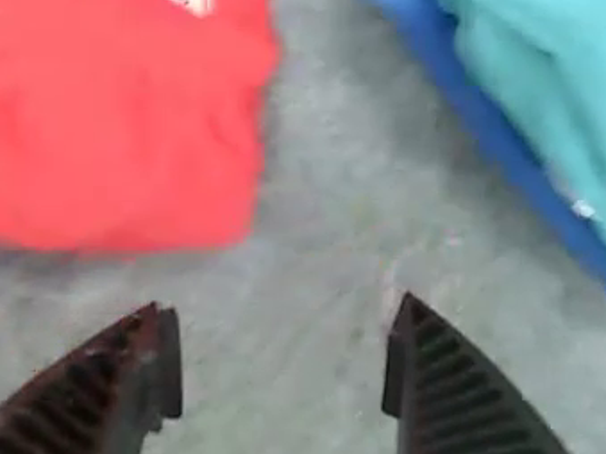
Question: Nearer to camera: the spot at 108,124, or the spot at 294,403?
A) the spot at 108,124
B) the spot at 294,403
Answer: A) the spot at 108,124

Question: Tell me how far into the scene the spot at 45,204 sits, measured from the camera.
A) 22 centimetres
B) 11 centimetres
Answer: A) 22 centimetres

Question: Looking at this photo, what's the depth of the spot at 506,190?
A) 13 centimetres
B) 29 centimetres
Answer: B) 29 centimetres

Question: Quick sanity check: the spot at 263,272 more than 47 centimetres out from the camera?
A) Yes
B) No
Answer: B) No

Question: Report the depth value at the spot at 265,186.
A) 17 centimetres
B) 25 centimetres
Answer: B) 25 centimetres

